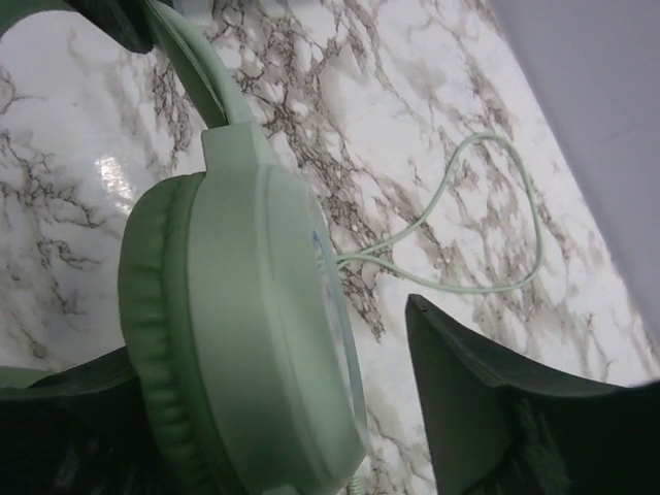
- What is the distance between the spot at pixel (105, 385) and the spot at pixel (222, 320), measured point to point in cm? Write numbers in words.
- Two centimetres
- The spot at pixel (416, 190) is it farther from camera than the spot at pixel (222, 320)?
- Yes
- Please compute the straight-line distance between the spot at pixel (416, 190) and the spot at pixel (127, 159). (in cm) Write numbers in words.
- Twenty-four centimetres
- I'm checking: the spot at pixel (127, 159) further than 50 centimetres from the camera?
- No
- How far does the camera sit from the spot at pixel (222, 415) in cm? Write numbers in words.
- Eight centimetres
- How far apart, point to point, are the spot at pixel (48, 361) and the spot at pixel (222, 415) in cm? Write numbers in words.
- Twenty-one centimetres
- In this picture, how far from the camera is the spot at pixel (525, 199) in cm? Write numbers in words.
- Forty-three centimetres
- Could you estimate how far the spot at pixel (48, 361) is from the camera in cm? Write numbers in words.
- Twenty-three centimetres
